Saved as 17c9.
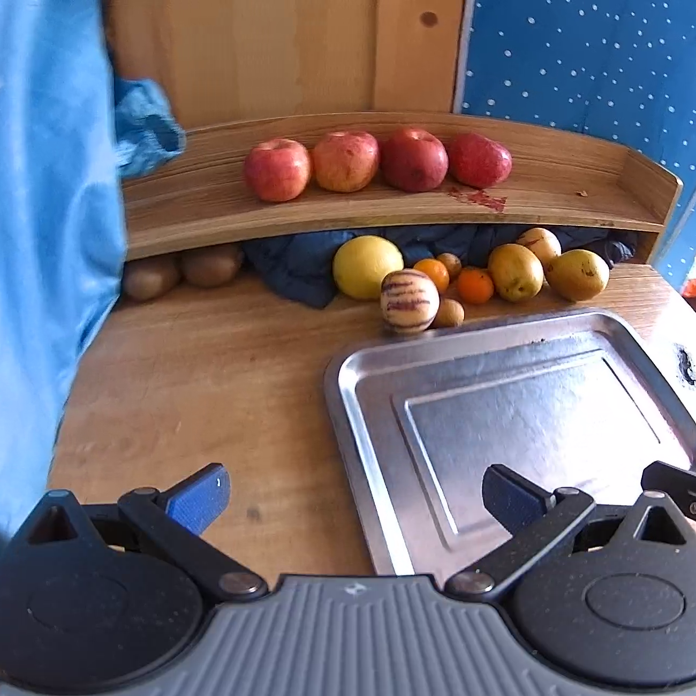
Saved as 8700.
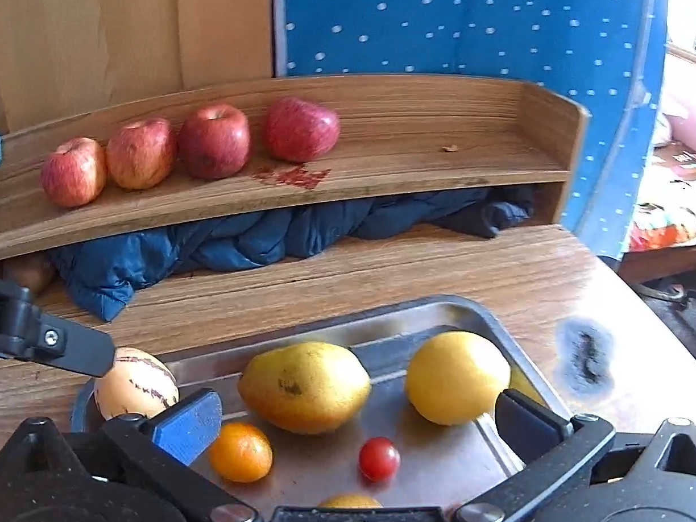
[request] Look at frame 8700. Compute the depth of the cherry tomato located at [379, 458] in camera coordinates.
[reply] The cherry tomato located at [379, 458] sits about 214 millimetres away.
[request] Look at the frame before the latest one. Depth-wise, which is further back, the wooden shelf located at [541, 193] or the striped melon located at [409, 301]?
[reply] the wooden shelf
